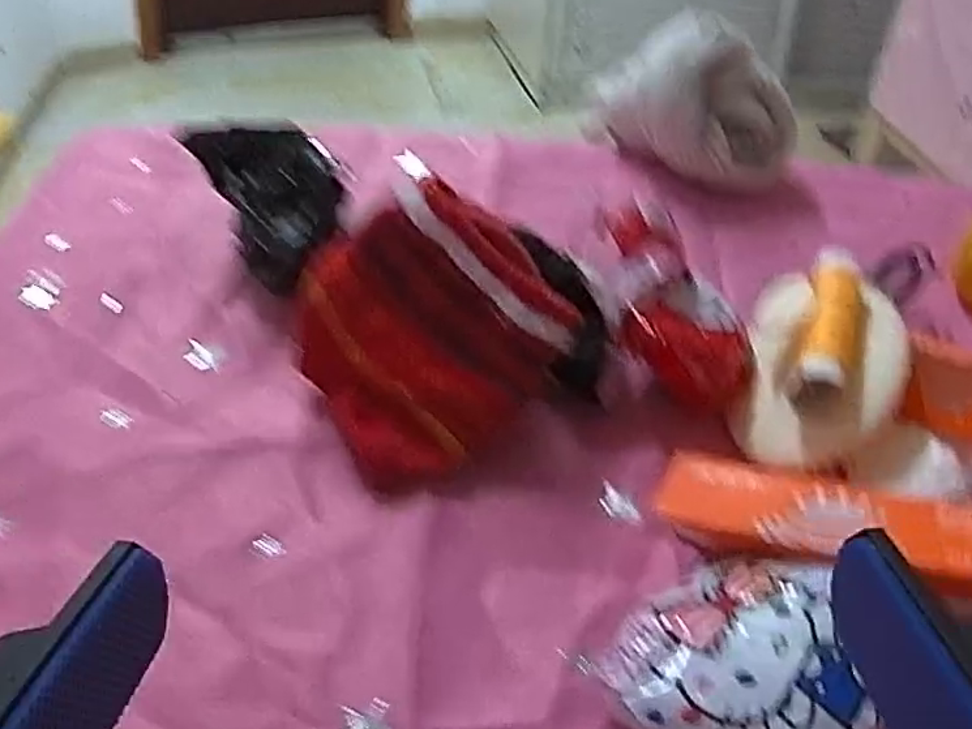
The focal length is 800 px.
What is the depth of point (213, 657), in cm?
17.4
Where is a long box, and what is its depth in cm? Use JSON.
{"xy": [833, 518], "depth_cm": 17.8}
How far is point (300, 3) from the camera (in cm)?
244.3
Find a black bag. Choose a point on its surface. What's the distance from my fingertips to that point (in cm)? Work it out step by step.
Where the fingertips would meet: pixel (490, 532), depth ≈ 13.1 cm
Black bag: pixel (274, 200), depth ≈ 27.1 cm
Ahead = object depth - fingertip depth = 27.1 - 13.1 = 14.0 cm
Right of the fingertips ≈ -7.6 cm
Down from the fingertips ≈ -7.8 cm
Distance = sqrt(ahead^2 + right^2 + down^2) = sqrt(14.0^2 + (-7.6)^2 + (-7.8)^2) = 17.7 cm
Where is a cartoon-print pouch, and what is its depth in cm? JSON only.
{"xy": [750, 687], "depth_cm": 14.6}
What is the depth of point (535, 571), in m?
0.201
